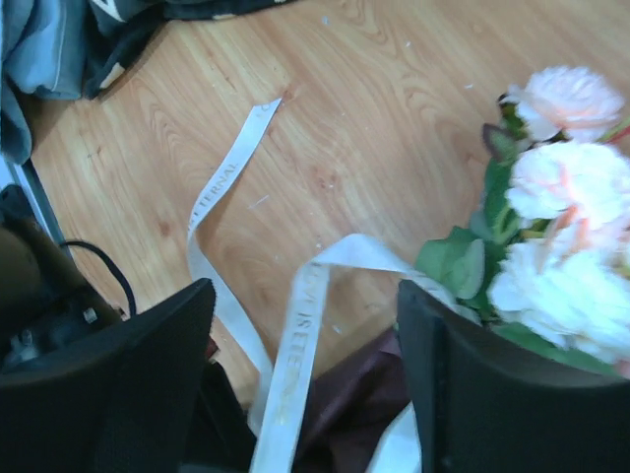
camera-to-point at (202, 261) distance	39.6 cm
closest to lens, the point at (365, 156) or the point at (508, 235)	the point at (508, 235)
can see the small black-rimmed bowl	no
